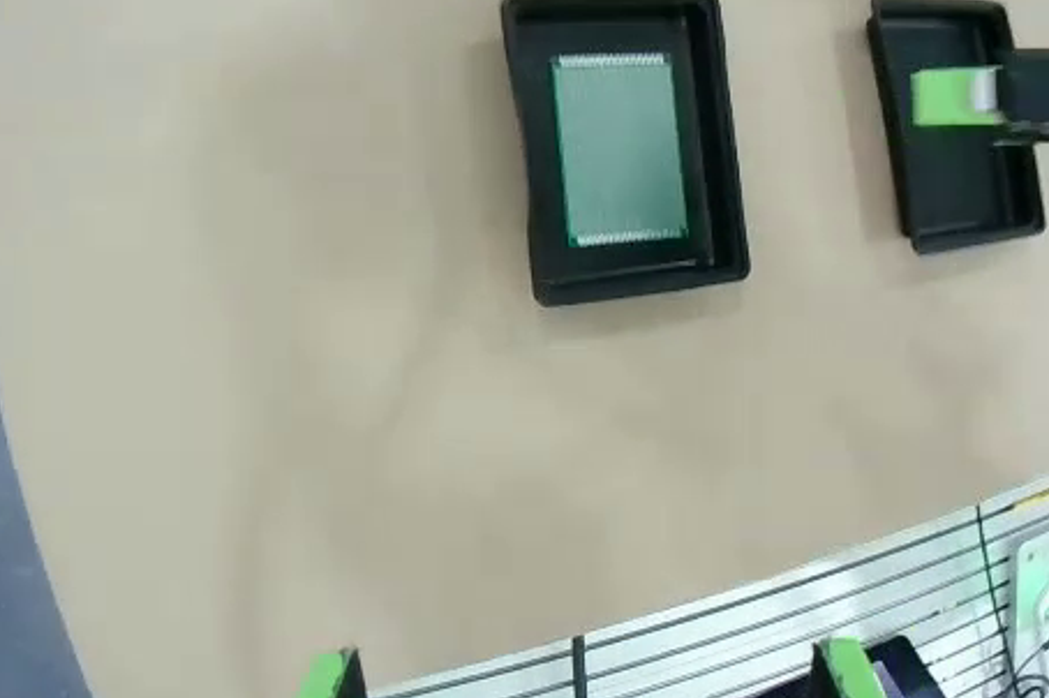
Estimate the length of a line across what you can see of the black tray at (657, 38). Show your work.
Actual size: about 12.9 cm
Edge pixels: (526, 150), (730, 126)
Apparent size = sqrt((730 - 526)^2 + (150 - 126)^2) = 205 px
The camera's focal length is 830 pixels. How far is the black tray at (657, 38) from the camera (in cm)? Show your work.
Distance from the camera = focal length * actual size / apparent size = 830 * 12.9 / 205 = 52.2 cm
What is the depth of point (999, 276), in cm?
60.7
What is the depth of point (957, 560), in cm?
80.3
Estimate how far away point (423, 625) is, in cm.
52.0
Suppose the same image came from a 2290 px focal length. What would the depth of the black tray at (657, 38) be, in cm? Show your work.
Distance from the camera = focal length * actual size / apparent size = 2290 * 12.9 / 205 = 144.1 cm
